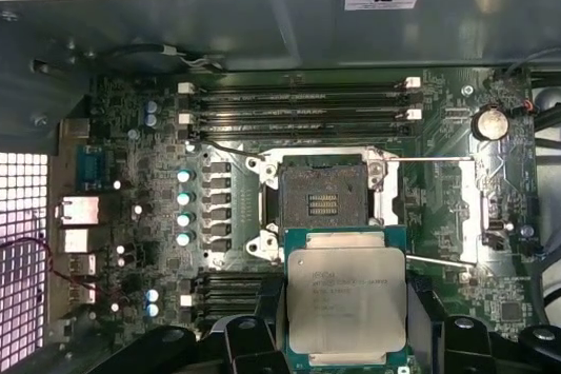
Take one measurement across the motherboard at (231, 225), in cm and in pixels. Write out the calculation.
Actual span ≈ 30.2 cm
Edge pixels: (63, 228), (538, 221)
Apparent span = √((538 − 63)² + (228 − 221)²) = 475 px
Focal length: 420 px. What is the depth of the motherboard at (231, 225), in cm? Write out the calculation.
Depth = focal length × actual span / apparent span = 420 × 30.2 / 475 = 26.7 cm
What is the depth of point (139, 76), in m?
0.288
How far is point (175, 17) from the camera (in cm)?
19.3
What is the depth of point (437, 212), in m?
0.277
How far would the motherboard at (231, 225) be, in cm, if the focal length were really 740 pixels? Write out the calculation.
Depth = focal length × actual span / apparent span = 740 × 30.2 / 475 = 47.0 cm
